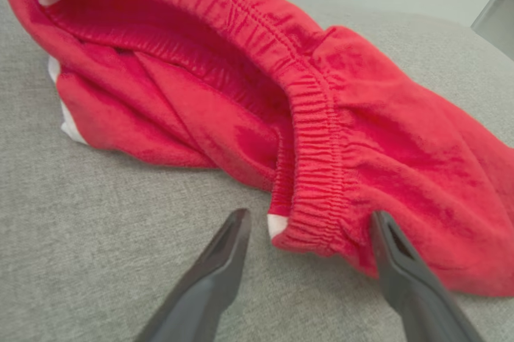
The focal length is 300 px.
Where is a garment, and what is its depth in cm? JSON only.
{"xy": [207, 81], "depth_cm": 13.2}
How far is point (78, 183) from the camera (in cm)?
12.1
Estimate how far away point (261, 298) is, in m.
0.120
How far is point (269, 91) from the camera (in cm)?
12.9
